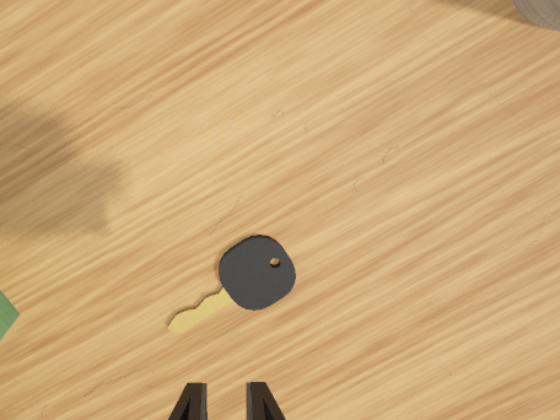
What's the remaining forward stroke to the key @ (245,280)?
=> 92 millimeters.
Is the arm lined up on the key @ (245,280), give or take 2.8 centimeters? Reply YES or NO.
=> YES.
